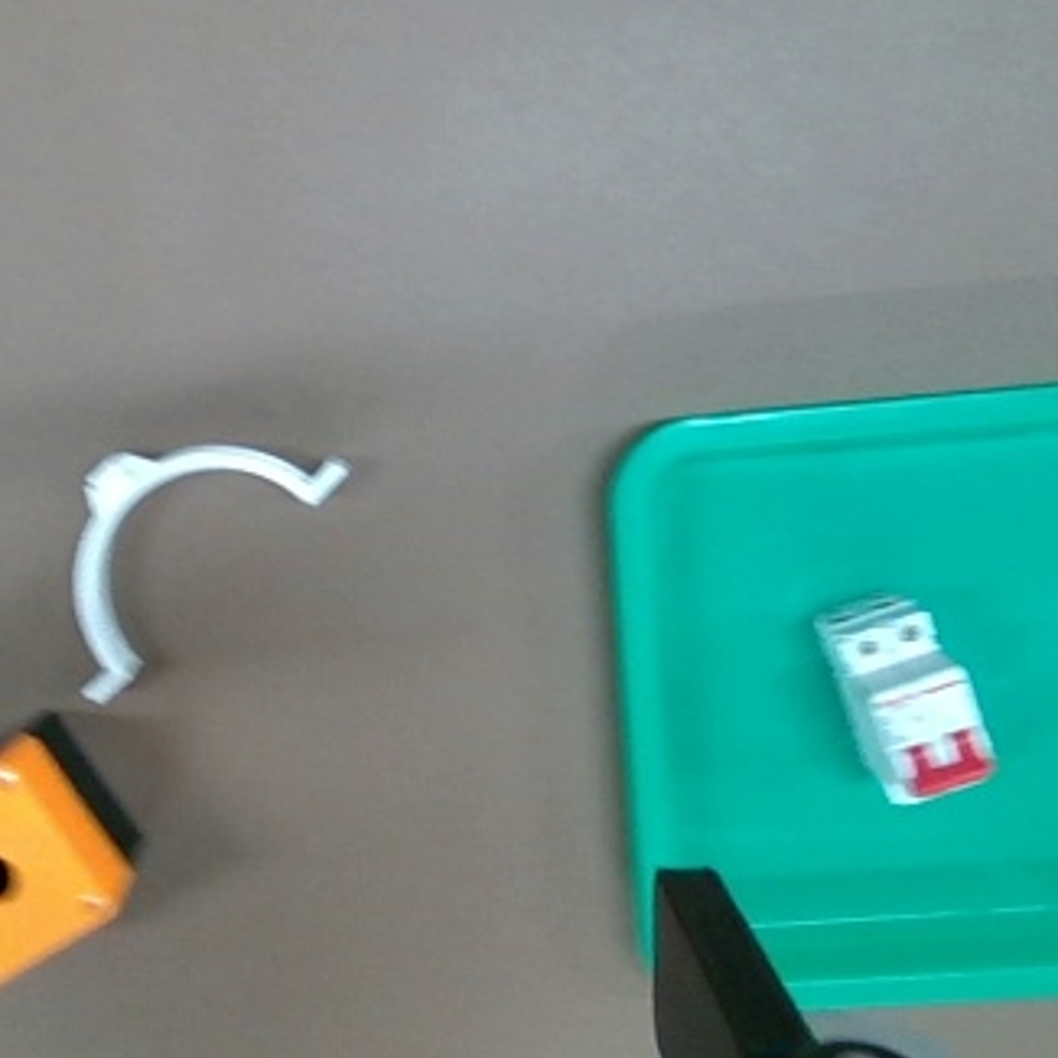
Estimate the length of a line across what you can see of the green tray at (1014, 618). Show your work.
Actual span ≈ 26.5 cm
Edges: (1001, 393), (1037, 994)
Apparent span = sqrt((1037 - 1001)^2 + (994 - 393)^2) = 602 px
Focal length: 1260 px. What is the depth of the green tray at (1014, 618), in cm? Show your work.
Distance = focal length * actual span / apparent span = 1260 * 26.5 / 602 = 55.5 cm
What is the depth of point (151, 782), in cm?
58.1
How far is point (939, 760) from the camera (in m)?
0.497
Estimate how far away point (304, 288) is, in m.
0.540
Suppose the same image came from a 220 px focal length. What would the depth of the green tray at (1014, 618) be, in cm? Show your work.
Distance = focal length * actual span / apparent span = 220 * 26.5 / 602 = 9.7 cm
